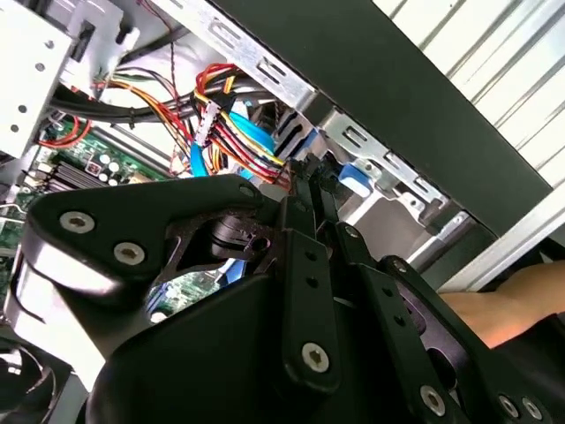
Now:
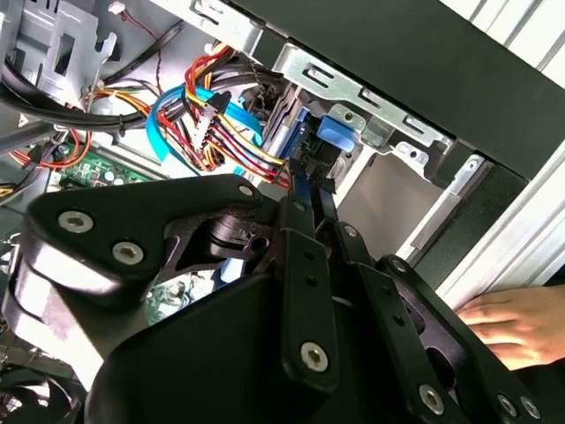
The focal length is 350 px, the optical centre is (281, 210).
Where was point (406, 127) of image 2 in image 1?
[415, 186]
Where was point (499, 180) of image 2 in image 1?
[478, 235]
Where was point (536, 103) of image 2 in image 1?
[517, 182]
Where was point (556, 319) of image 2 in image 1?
[483, 321]
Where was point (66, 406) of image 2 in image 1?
[38, 375]
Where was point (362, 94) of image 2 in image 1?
[386, 156]
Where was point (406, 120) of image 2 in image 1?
[416, 180]
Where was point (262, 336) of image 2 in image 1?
on the gripper
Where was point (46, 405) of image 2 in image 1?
[17, 373]
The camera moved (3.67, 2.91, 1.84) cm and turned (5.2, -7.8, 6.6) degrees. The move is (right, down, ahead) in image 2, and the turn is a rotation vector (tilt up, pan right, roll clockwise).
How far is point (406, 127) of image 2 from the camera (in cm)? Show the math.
Same point in image 1: (415, 186)
Lens distortion: small
Without the rotation = (415, 186) rotated by (-5.2, 7.8, -6.6) degrees = (470, 198)
Shift in y = 198 - 127 = 71 px
Pixels from centre = 198 - 210 = -12 px
Depth = (focal length * move down - pixels from centre * move ahead) / shift = (350 * 2.91 - (-12) * 1.84) / 71 = (1018.5 - (-22.08)) / 71 = 1040.58 / 71 = 14.7 cm
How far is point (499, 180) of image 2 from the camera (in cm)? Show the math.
Same point in image 1: (478, 235)
Lens distortion: small
Without the rotation = (478, 235) rotated by (-5.2, 7.8, -6.6) degrees = (552, 243)
Shift in y = 243 - 180 = 63 px
Pixels from centre = 243 - 210 = 33 px
Depth = (focal length * move down - pixels from centre * move ahead) / shift = (350 * 2.91 - 33 * 1.84) / 63 = (1018.5 - 60.72) / 63 = 957.78 / 63 = 15.2 cm
